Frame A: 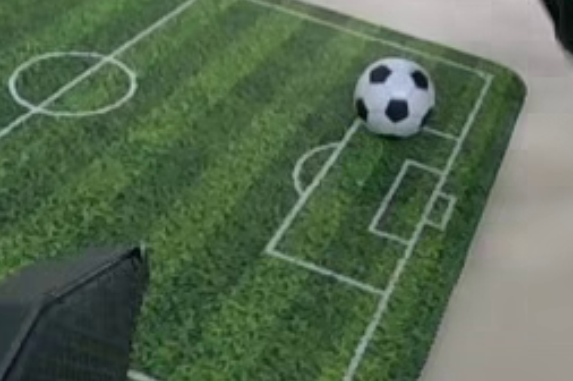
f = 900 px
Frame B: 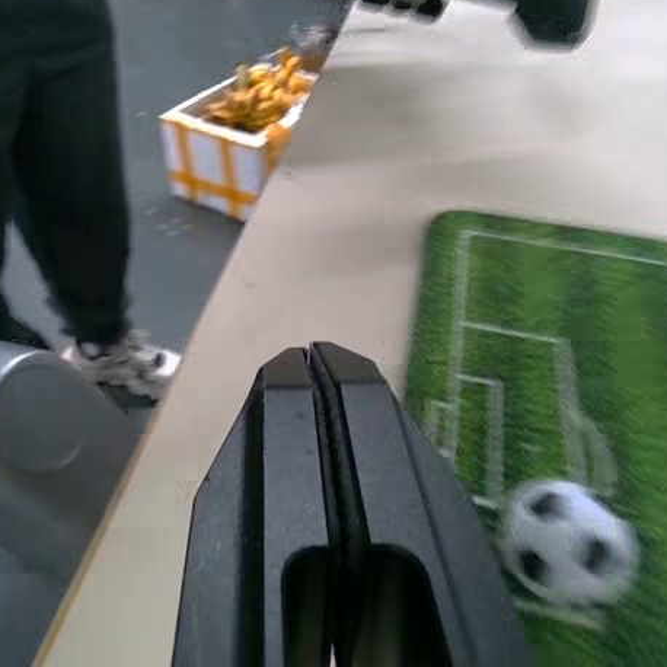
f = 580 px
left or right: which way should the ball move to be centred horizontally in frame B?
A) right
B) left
B
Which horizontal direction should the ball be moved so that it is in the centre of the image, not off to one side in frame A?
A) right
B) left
B
